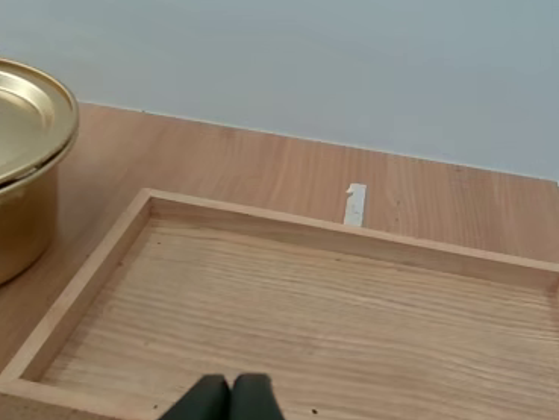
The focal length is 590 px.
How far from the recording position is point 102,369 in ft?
0.857

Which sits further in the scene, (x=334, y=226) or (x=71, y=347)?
(x=334, y=226)

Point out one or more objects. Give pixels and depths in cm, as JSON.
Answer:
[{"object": "wooden tray", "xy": [329, 326], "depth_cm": 29.6}]

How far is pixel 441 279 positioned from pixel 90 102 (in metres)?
0.335

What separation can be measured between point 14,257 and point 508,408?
0.254 meters

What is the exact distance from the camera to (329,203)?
40.9cm

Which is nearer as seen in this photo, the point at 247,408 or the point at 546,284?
the point at 247,408

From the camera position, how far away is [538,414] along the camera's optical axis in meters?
0.258

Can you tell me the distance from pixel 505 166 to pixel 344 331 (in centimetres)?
25.0

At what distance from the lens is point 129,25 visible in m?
0.467

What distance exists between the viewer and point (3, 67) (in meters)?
0.367

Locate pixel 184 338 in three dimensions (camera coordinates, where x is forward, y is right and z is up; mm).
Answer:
(281, -46, -62)

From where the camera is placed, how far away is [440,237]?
38.6 centimetres

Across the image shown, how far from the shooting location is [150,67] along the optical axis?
483 mm

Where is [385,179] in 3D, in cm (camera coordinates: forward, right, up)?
(44.4, 8.1, 2.3)

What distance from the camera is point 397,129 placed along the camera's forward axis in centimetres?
47.0

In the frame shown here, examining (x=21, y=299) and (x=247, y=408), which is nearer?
(x=247, y=408)

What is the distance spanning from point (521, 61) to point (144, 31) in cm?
28.6
